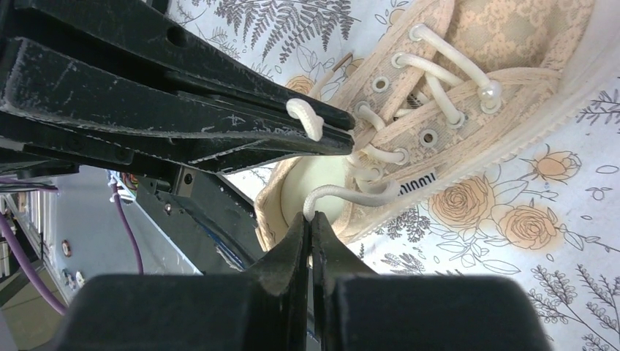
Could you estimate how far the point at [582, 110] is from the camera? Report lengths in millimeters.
The depth at the point at [582, 110] is 166 mm.
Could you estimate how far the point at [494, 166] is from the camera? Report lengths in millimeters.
The depth at the point at [494, 166] is 193 mm.
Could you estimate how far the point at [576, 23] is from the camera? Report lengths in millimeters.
The depth at the point at [576, 23] is 126 mm.
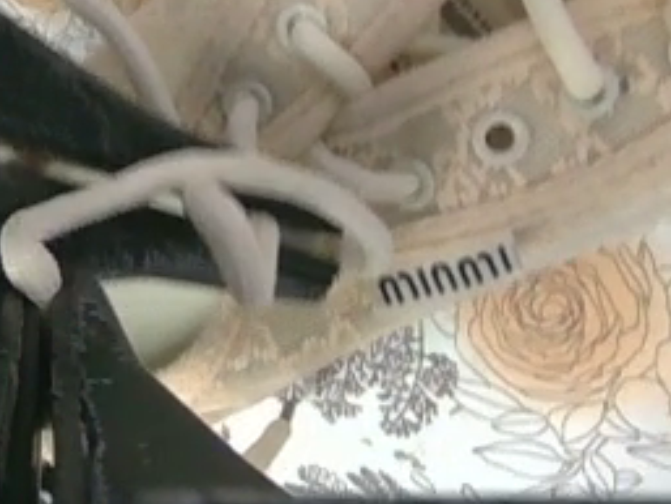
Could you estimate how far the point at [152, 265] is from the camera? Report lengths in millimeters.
The depth at the point at [152, 265] is 157 mm.
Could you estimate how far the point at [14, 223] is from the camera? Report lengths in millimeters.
The depth at the point at [14, 223] is 140 mm.
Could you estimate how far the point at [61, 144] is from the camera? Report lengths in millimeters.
The depth at the point at [61, 144] is 145 mm.
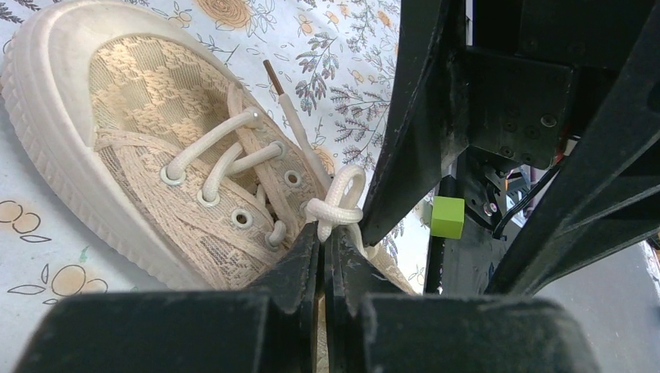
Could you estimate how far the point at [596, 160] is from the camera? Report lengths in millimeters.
The depth at the point at [596, 160] is 92 mm.
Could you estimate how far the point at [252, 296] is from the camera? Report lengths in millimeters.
The depth at the point at [252, 296] is 34 mm.
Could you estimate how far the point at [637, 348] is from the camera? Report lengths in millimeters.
The depth at the point at [637, 348] is 443 mm.
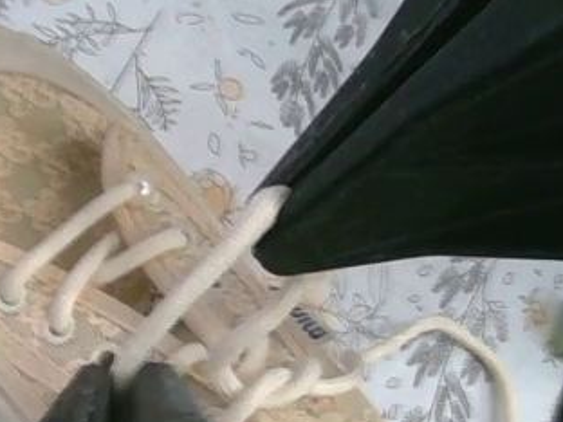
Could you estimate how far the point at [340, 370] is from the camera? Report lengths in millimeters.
The depth at the point at [340, 370] is 196 mm.
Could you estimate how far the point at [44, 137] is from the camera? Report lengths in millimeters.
The depth at the point at [44, 137] is 223 mm.
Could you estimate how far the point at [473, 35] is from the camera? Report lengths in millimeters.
The depth at the point at [473, 35] is 114 mm.
